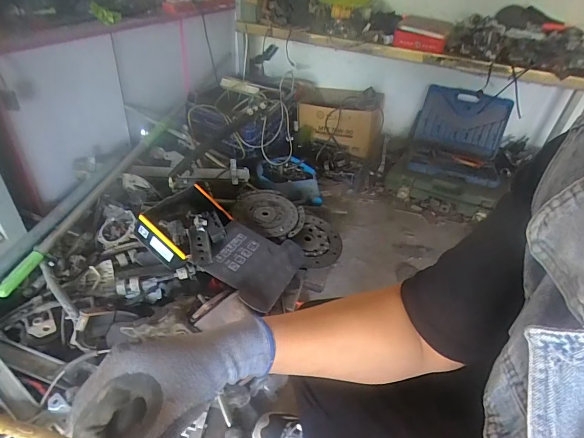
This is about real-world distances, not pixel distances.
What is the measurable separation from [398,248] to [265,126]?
2.329ft

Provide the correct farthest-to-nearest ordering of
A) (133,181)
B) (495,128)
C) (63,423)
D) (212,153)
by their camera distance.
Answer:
(495,128)
(212,153)
(133,181)
(63,423)

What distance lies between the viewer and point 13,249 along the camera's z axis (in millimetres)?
922

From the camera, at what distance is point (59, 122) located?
3.313 feet

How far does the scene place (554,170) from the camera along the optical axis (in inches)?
9.26

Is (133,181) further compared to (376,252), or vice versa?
(376,252)

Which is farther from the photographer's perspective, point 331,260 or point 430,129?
point 430,129

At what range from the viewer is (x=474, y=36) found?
4.515 ft

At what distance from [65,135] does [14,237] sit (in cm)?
31.5

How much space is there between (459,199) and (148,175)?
3.793 feet

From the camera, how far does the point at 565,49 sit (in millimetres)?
1290

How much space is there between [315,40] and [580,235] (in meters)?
1.52

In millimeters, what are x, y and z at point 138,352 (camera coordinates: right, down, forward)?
(-108, 95, 259)

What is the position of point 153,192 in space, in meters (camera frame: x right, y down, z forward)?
(-0.419, -0.080, 1.106)

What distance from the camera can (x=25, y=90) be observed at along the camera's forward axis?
88.7 cm

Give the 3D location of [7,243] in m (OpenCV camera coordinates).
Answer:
(-0.709, 0.062, 0.910)

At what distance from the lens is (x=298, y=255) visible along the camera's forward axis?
1054 mm

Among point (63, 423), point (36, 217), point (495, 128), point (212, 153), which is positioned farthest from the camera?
point (495, 128)

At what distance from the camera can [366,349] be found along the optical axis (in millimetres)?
343

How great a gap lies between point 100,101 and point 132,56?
18.5cm

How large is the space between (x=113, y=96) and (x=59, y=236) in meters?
0.46

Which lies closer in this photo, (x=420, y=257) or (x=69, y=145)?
(x=69, y=145)

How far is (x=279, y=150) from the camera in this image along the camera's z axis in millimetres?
1665
